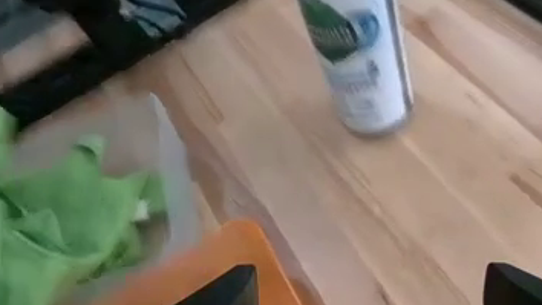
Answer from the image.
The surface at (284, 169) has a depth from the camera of 47.4 centimeters.
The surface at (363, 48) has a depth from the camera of 37.8 centimeters.
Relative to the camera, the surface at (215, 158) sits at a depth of 51.2 centimeters.
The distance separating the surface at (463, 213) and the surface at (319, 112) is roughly 18.1 centimeters.
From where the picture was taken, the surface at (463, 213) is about 38.3 centimeters away.
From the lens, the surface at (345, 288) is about 37.9 centimeters away.
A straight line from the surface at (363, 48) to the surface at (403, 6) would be 21.2 centimeters long.
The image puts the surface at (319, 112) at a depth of 50.2 centimeters.
